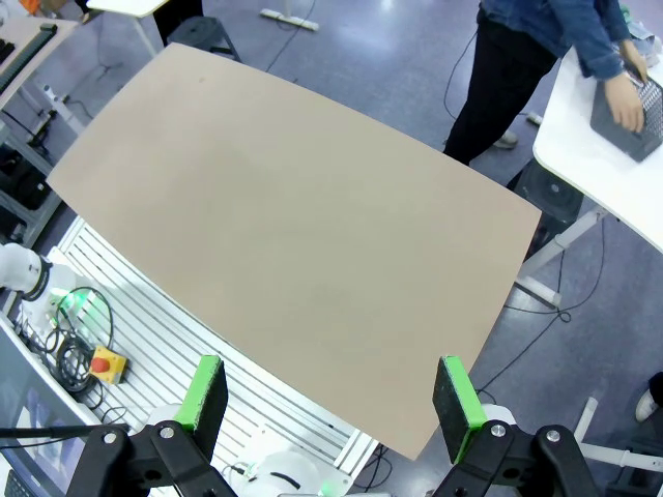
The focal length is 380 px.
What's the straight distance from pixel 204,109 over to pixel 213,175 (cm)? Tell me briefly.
Close to 22.2 cm.
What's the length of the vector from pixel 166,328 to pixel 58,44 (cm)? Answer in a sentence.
I get 144.6 cm.
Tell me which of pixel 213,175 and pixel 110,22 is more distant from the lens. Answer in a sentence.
Pixel 110,22 is farther.
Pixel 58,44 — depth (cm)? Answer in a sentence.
It's roughly 116.5 cm from the lens.
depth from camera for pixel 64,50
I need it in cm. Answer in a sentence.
I'd say 254.4 cm.
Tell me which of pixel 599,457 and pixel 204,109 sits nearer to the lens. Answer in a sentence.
Pixel 204,109 is nearer.
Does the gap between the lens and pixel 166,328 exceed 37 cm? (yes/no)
yes
